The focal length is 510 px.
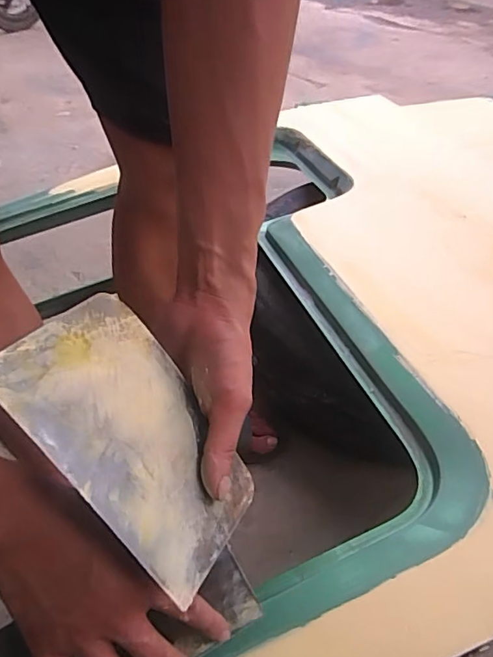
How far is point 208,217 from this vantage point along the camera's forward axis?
34.0cm

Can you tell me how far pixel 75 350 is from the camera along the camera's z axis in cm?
29.2

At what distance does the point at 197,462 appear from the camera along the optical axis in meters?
0.322

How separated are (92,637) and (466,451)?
1.165ft

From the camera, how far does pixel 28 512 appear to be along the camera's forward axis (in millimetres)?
285

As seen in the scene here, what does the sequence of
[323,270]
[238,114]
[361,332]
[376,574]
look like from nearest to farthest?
[238,114], [376,574], [361,332], [323,270]

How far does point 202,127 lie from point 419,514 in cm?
36.0

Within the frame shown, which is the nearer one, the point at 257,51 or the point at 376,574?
the point at 257,51

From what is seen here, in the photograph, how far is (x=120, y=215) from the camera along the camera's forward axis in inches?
23.30

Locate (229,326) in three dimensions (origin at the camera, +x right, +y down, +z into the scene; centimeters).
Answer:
(-1.0, 0.0, 33.9)

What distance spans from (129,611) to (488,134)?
118.8cm

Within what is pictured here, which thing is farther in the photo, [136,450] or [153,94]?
[153,94]

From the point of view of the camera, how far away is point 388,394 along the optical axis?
21.52 inches

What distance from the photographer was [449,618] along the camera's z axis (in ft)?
1.143

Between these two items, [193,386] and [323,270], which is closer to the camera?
[193,386]

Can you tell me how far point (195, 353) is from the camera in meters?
0.336

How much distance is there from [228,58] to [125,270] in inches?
13.58

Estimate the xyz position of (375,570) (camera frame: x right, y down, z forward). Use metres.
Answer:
(0.106, 0.200, 0.391)

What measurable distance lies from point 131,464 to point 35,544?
71 mm

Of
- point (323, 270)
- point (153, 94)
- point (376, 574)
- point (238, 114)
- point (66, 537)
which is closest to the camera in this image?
point (66, 537)

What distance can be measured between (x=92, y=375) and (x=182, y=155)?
153 millimetres

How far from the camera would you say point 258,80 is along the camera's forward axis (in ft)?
1.044

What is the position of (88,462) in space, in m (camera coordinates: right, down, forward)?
(-0.084, 0.072, 0.270)
